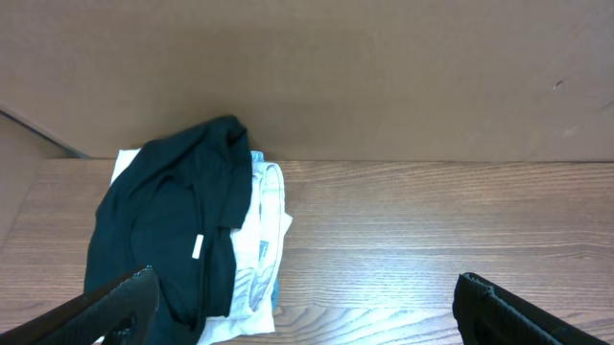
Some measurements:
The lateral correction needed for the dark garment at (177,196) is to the left.
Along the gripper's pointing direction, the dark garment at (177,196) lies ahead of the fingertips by 27.1 cm.
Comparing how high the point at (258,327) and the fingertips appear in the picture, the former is lower.
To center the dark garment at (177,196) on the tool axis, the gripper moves 16.6 cm to the left and 12.9 cm down.
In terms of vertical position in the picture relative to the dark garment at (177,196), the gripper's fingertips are further down.
